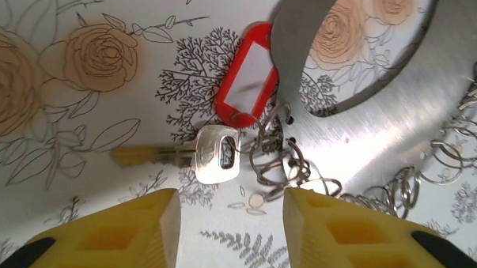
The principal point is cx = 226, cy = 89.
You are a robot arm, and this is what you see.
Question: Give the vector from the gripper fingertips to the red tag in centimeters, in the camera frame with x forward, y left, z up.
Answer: (4.3, -0.7, 4.0)

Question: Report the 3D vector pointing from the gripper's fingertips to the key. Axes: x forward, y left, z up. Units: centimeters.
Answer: (3.8, 0.7, 0.7)

